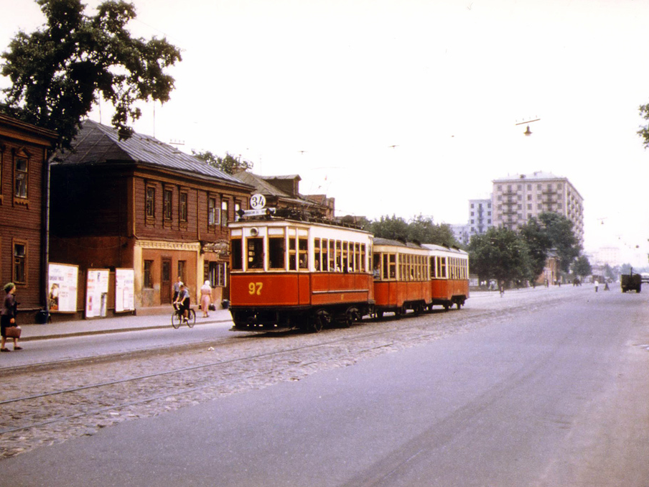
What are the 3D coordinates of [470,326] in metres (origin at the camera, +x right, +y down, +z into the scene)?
(4.59, 2.60, 23.76)

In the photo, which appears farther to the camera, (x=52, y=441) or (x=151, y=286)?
(x=151, y=286)

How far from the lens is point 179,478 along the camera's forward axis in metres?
5.63

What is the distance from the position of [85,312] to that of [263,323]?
495 inches

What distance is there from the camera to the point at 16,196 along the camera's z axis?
2826 centimetres

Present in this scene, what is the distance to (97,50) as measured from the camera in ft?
105

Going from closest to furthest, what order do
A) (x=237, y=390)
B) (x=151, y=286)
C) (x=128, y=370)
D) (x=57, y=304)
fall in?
(x=237, y=390), (x=128, y=370), (x=57, y=304), (x=151, y=286)

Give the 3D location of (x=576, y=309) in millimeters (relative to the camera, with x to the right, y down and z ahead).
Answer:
(12093, 3184, 36333)

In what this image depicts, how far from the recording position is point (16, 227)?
28.2m

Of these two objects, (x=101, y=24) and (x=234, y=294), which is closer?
(x=234, y=294)

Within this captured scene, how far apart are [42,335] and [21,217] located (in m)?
8.84

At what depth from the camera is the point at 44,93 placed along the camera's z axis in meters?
31.8

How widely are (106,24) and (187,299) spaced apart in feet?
45.7

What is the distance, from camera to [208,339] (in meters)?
19.9

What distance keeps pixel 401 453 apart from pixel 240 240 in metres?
14.7

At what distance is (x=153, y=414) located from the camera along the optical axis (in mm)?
8380

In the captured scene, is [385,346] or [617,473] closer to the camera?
[617,473]

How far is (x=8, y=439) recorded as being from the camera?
6990 millimetres

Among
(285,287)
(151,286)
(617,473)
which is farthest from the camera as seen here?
(151,286)

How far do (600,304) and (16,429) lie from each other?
40928 millimetres

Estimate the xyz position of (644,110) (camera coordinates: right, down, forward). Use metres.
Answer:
(17.82, -7.42, 42.29)

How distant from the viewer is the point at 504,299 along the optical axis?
54.8 m

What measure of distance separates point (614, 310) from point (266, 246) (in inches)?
894
